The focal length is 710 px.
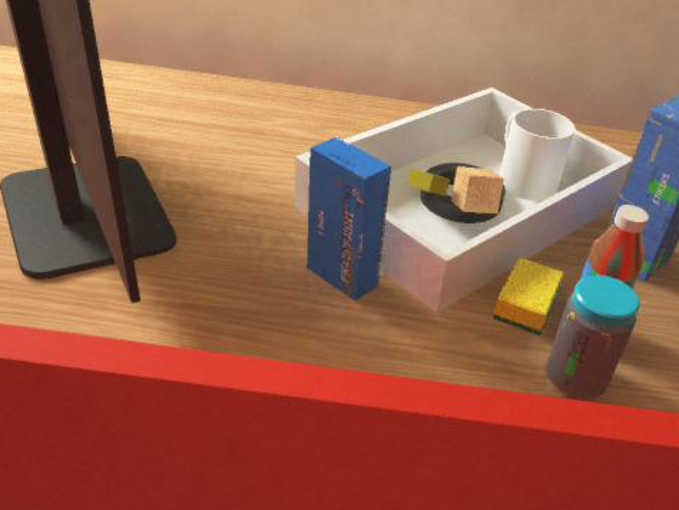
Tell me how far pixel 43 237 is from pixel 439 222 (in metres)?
0.475

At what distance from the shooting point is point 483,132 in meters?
1.134

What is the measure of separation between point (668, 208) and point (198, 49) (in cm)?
89.9

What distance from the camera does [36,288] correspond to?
79.8 centimetres

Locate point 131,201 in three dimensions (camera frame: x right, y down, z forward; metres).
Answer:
(-0.257, -0.066, 0.920)

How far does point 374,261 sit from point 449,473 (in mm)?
474

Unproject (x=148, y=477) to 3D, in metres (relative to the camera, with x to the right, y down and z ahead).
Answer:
(-0.096, 0.113, 0.366)

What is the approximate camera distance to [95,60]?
50.9 centimetres

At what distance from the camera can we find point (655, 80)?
1241 mm

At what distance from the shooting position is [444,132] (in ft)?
3.493

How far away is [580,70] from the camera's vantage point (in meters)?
1.252

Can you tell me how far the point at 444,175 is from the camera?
3.258 ft

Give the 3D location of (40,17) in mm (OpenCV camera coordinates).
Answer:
(-288, -230, 734)

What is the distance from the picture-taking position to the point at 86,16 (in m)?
0.490

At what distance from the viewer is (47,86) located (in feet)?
2.541
